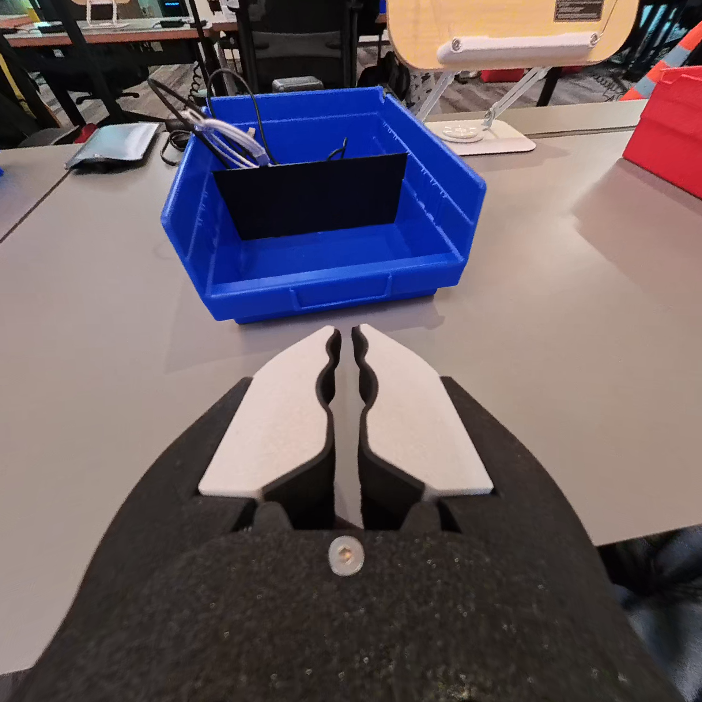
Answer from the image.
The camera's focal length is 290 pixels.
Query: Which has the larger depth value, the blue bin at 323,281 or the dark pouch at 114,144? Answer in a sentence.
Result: Of the blue bin at 323,281 and the dark pouch at 114,144, the more remote from the camera is the dark pouch.
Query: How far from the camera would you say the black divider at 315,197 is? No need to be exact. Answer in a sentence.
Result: By my estimate, the black divider at 315,197 is 0.31 m from the camera.
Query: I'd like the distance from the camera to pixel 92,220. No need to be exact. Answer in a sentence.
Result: The camera is separated from pixel 92,220 by 0.38 m.
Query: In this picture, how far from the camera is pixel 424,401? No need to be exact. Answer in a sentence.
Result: The photo places pixel 424,401 at a depth of 0.09 m.
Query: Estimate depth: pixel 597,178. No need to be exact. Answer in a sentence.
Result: The depth of pixel 597,178 is 0.43 m.
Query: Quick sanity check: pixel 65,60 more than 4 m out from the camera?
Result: no
